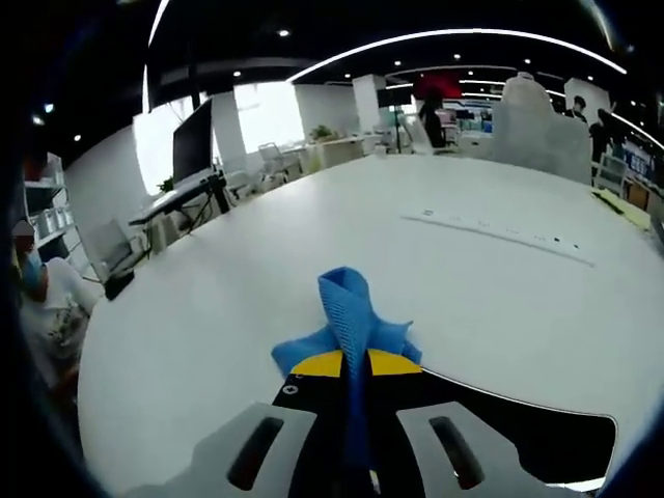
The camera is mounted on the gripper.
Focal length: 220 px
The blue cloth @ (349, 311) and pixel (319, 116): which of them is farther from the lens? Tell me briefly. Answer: pixel (319, 116)
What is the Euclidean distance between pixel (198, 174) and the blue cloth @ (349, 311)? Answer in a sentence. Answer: I'd say 66.3 cm.
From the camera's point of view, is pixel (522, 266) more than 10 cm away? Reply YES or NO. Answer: YES.
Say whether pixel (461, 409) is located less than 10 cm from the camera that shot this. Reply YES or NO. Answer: YES.
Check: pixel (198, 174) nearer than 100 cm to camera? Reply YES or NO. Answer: YES.
